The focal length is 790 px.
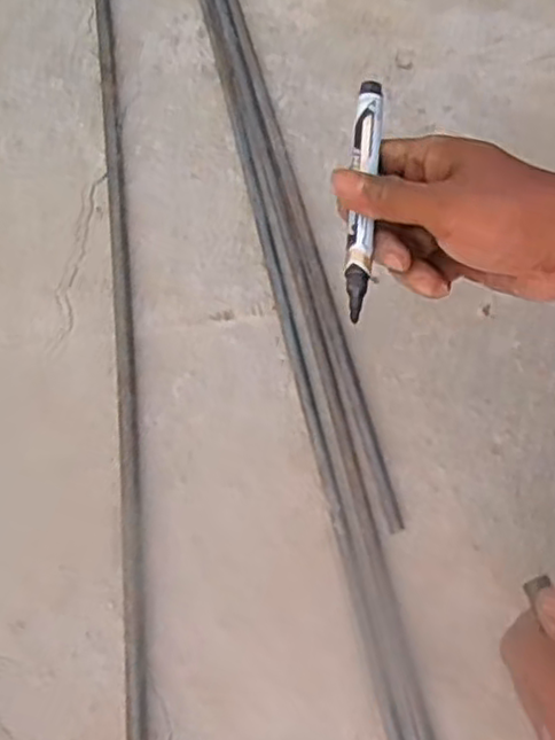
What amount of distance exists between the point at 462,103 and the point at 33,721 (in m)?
0.505

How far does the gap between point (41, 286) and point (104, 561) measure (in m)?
0.194

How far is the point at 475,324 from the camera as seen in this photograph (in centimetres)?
53.7

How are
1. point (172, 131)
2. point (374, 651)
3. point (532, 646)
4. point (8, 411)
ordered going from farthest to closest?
point (172, 131)
point (8, 411)
point (374, 651)
point (532, 646)

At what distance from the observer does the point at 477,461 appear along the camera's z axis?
0.510 meters

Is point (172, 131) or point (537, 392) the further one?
point (172, 131)

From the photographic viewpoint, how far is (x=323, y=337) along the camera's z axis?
539 mm

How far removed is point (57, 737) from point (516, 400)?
339 mm

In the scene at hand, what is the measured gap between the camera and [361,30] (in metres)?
0.625

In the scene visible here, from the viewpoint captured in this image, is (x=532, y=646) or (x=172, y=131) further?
(x=172, y=131)

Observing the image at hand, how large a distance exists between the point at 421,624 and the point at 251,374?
0.188 meters

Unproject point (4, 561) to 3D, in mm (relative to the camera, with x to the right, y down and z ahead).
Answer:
(-166, 115, 521)

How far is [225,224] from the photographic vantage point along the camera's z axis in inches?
22.67

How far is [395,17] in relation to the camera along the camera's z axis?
62.4cm

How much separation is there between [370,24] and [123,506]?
1.379 feet

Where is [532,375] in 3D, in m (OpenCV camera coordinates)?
(0.173, 0.004, 0.527)

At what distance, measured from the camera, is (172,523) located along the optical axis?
0.519m

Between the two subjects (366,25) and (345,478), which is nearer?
(345,478)

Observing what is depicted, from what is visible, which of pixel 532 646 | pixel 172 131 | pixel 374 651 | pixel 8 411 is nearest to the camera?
pixel 532 646

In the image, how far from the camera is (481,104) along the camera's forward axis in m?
0.596

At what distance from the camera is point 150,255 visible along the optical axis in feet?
1.864

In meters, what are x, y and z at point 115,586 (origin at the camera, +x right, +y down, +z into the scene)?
(-0.097, 0.129, 0.509)

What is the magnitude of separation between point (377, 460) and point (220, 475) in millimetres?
101
